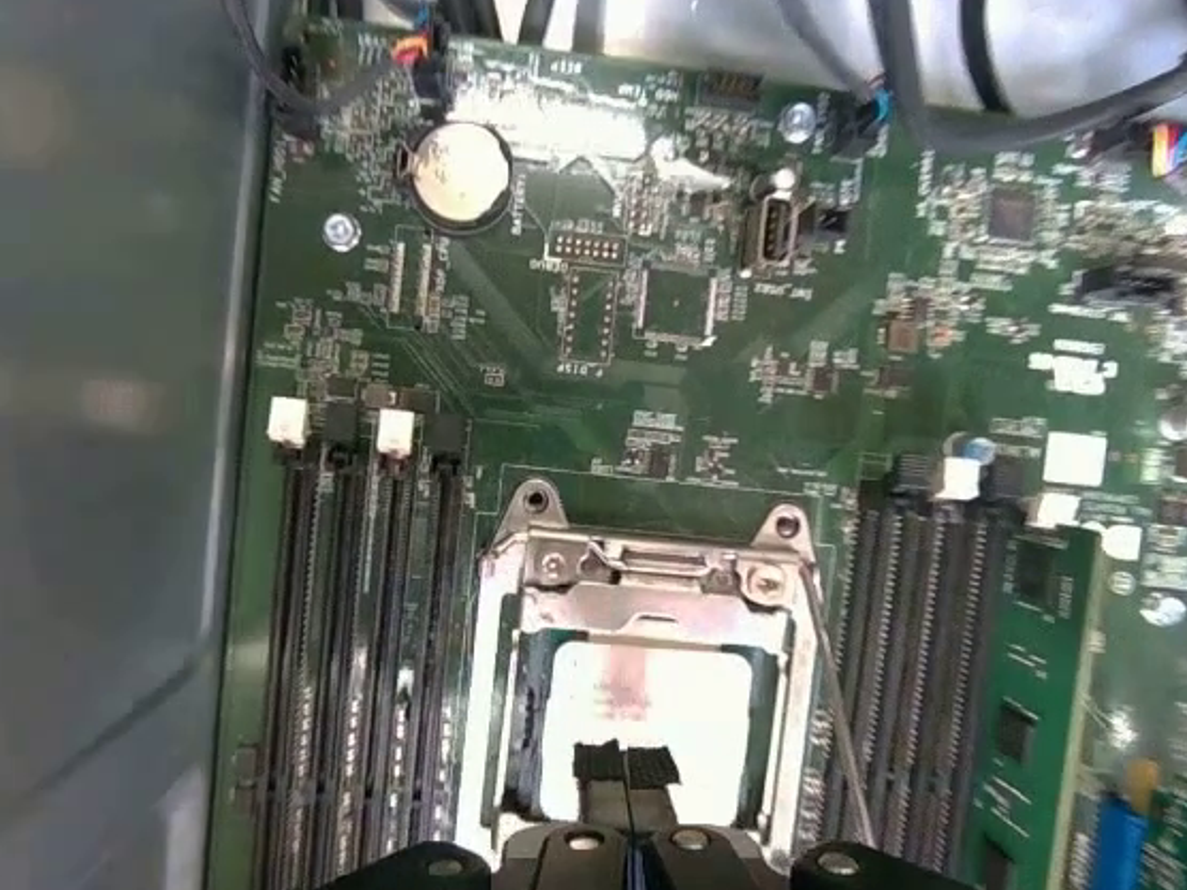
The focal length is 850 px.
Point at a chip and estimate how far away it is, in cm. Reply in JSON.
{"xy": [1010, 203], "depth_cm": 19.1}
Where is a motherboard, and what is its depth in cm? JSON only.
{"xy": [669, 385], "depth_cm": 18.7}
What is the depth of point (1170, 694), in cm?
20.1
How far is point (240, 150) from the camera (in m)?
0.17
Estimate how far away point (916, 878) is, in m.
0.11
